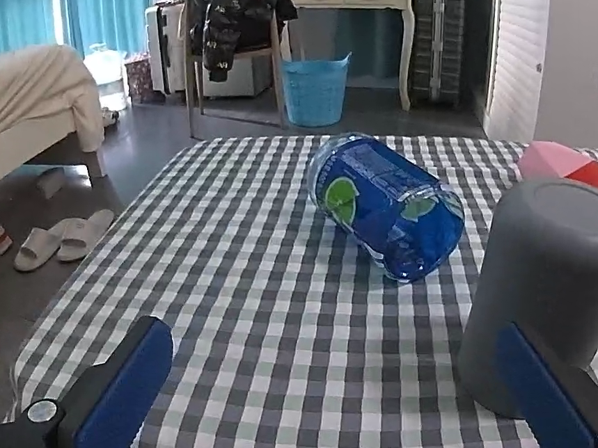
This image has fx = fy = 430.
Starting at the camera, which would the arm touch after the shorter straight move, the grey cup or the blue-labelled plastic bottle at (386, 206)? The grey cup.
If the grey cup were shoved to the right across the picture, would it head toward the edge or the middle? The edge.
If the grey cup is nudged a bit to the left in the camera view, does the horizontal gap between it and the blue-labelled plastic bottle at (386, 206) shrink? Yes.
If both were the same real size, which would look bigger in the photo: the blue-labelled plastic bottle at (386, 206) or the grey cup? The grey cup.
